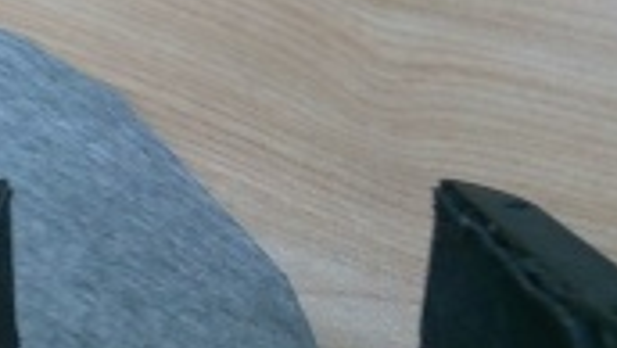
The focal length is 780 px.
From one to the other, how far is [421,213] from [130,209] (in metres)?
0.06

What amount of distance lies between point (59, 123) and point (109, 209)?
20mm

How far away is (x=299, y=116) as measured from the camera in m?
0.16

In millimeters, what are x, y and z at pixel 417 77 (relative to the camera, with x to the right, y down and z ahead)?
(22, -20, 169)

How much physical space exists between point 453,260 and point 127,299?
5.8 cm

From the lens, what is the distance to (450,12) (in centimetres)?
17.8

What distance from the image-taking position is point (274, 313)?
133mm

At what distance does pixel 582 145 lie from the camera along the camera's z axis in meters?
0.17

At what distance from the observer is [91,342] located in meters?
0.12

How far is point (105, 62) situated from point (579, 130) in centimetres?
9.7

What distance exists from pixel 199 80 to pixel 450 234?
7.7 centimetres

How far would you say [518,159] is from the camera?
16.3cm

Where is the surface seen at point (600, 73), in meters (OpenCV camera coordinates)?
(0.059, -0.021, 0.177)

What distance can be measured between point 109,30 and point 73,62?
0.01 m

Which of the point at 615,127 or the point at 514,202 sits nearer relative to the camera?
the point at 514,202

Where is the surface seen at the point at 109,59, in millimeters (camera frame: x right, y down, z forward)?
(-41, -24, 158)

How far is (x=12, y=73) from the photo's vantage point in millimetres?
145

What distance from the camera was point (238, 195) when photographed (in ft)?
0.49

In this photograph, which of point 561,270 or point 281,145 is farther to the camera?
point 281,145

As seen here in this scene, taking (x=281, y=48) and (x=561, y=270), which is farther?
(x=281, y=48)

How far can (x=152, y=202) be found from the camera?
13.7 centimetres
